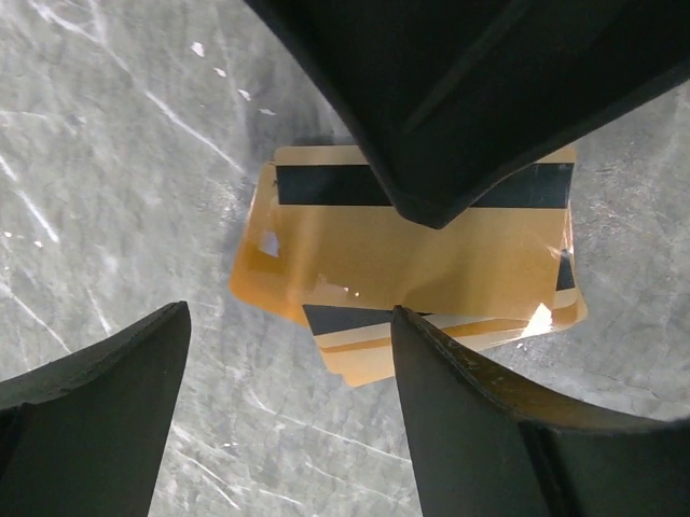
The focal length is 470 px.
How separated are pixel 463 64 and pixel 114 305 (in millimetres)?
172

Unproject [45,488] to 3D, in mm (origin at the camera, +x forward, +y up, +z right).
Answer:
(65, -35, -45)

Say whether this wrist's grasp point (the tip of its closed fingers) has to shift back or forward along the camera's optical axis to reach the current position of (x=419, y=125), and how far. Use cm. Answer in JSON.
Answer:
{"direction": "back", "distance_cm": 5.8}

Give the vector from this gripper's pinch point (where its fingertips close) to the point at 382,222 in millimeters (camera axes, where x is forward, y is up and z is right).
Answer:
(0, 30, 29)

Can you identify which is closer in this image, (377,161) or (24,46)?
(377,161)

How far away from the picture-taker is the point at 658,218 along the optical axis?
0.452 feet

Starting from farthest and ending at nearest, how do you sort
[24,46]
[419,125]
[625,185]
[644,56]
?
[24,46] > [625,185] > [419,125] > [644,56]

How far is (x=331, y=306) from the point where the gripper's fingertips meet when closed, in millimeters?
19

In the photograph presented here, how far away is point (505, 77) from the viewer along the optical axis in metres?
0.08

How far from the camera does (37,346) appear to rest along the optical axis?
0.690 ft

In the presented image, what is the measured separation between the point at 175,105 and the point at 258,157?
0.03 m

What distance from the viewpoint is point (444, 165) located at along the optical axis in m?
0.10

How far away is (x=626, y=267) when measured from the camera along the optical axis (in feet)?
0.47

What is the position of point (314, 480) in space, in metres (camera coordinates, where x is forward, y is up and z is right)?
(0.203, -0.098, -0.014)

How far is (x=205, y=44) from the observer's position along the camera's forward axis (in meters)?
0.14

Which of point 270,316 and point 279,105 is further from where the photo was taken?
point 270,316

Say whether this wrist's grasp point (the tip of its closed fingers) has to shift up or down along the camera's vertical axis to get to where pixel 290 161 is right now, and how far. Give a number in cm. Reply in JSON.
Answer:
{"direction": "up", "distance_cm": 5.0}

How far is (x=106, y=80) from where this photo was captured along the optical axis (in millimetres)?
155

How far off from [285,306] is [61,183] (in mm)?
101

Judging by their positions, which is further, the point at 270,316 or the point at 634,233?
the point at 270,316

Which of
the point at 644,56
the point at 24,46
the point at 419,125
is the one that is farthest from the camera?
the point at 24,46

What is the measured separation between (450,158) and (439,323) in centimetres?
7.4

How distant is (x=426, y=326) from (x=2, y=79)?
17.6cm

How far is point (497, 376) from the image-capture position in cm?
9.2

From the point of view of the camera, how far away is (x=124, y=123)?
6.30 inches

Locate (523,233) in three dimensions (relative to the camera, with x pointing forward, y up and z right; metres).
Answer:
(0.141, 0.007, 0.052)

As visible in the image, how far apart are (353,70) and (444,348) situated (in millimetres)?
62
